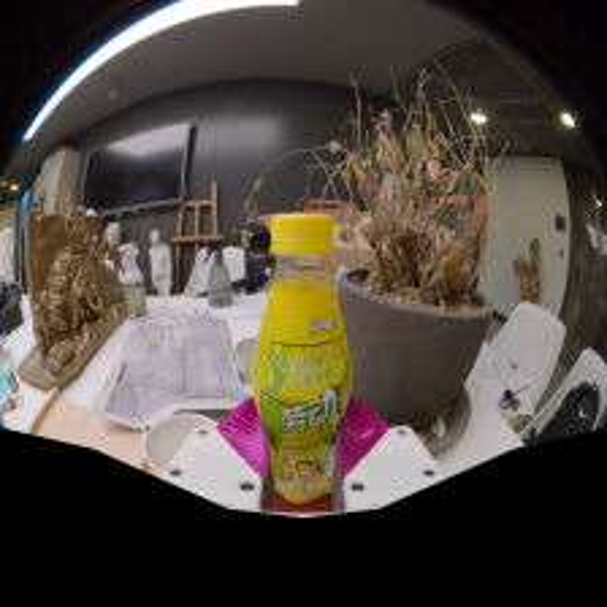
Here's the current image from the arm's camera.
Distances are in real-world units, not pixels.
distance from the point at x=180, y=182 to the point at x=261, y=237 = 1008 mm.
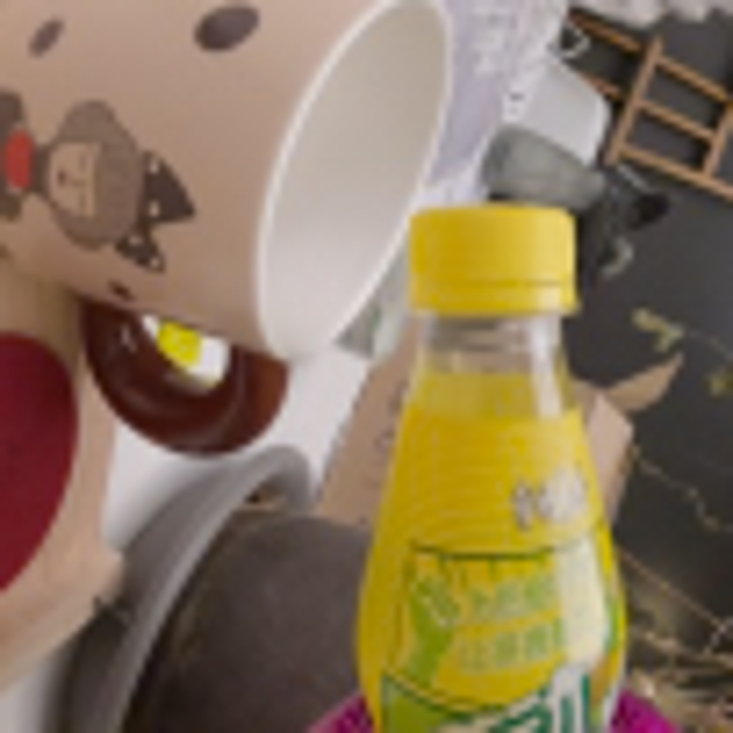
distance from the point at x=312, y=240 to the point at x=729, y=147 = 2333 mm.
